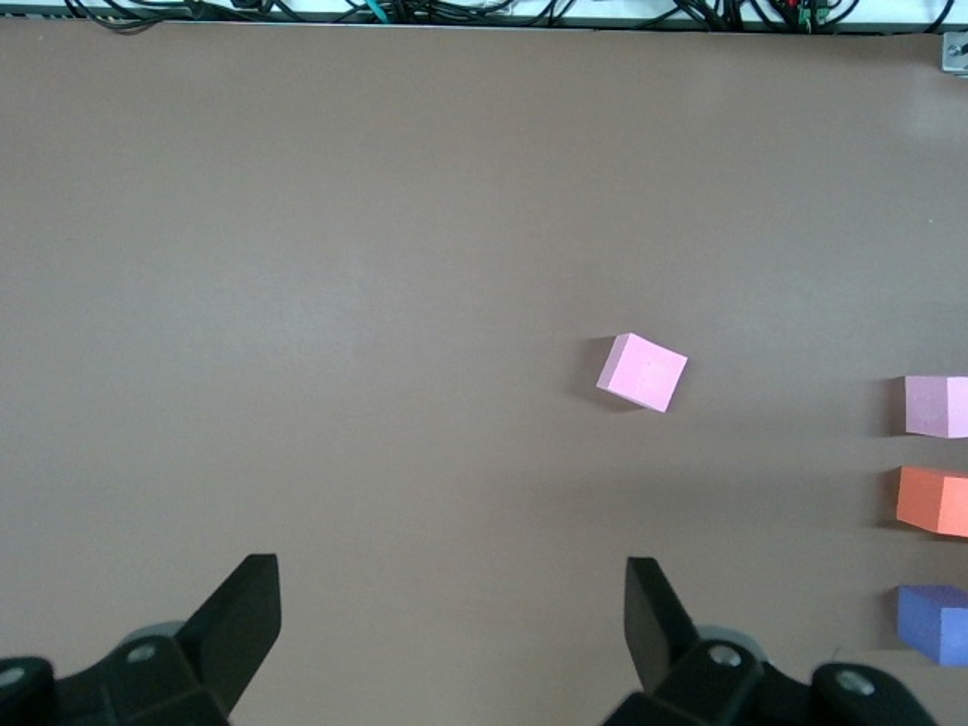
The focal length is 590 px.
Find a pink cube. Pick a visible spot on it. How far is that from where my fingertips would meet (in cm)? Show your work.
Where the fingertips would meet: pixel (451, 591), depth ≈ 16.4 cm
Pink cube: pixel (643, 371), depth ≈ 58.4 cm
Ahead = object depth - fingertip depth = 58.4 - 16.4 = 42.0 cm
Right of the fingertips ≈ 16.5 cm
Down from the fingertips ≈ -6.0 cm
Total distance = √(ahead² + right² + down²) = √(42.0² + 16.5² + (-6.0)²) = 45.5 cm
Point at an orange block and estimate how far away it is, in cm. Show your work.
Location: (932, 499)
Edges: (931, 529), (937, 471)
Size in pixels = √((937 - 931)² + (529 - 471)²) = 58 px
Actual size ≈ 6.1 cm
Depth = focal length · actual size / size in pixels = 590 · 6.1 / 58 = 62.1 cm
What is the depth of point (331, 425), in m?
0.64
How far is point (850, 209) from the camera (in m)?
0.64
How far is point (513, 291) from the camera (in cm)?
64.2
